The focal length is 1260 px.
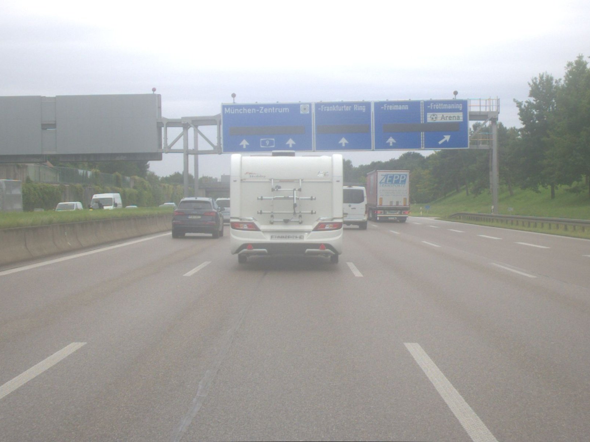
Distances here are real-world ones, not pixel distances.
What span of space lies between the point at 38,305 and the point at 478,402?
9725 mm

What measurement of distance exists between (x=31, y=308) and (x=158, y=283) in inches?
215

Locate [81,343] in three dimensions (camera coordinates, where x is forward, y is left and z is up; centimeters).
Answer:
(1352, 228, -129)

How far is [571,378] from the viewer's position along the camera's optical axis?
438 inches

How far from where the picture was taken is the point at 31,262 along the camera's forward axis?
29810 millimetres

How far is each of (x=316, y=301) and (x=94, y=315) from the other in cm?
394

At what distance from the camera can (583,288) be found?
893 inches

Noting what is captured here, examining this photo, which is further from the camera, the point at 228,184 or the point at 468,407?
the point at 228,184

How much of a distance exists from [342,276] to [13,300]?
8770mm

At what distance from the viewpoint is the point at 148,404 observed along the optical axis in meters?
9.65

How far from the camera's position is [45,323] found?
607 inches

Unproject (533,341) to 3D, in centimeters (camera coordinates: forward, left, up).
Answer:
(1390, -263, -133)

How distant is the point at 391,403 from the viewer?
9577 millimetres

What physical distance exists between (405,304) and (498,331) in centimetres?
384

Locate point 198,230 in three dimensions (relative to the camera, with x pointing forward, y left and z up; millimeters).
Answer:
(48614, 3696, -365)

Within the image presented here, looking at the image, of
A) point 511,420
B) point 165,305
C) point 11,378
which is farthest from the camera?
point 165,305

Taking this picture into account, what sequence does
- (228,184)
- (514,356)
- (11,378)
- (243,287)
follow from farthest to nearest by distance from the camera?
(228,184) > (243,287) > (514,356) > (11,378)

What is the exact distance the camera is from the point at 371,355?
12486 mm

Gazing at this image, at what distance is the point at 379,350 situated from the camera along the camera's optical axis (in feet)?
42.4

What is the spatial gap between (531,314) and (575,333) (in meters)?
2.51

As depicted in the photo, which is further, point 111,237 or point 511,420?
point 111,237

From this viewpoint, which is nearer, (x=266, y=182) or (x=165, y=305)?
(x=165, y=305)

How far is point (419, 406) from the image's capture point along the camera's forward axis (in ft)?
31.0
